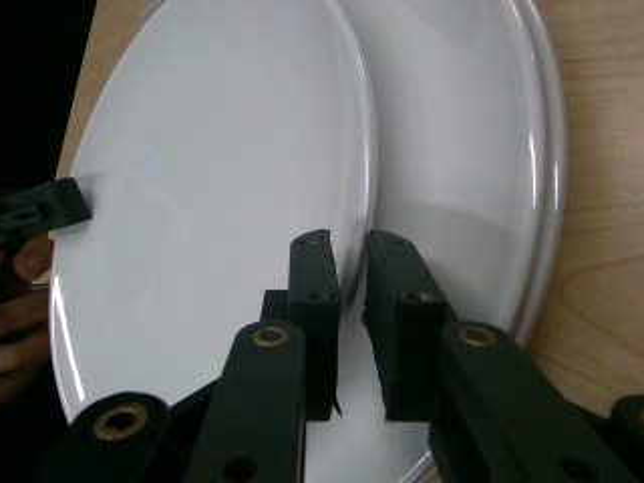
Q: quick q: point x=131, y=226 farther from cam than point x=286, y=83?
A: yes
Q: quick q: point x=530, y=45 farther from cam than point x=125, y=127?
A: no
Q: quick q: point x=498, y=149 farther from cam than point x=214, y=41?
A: no
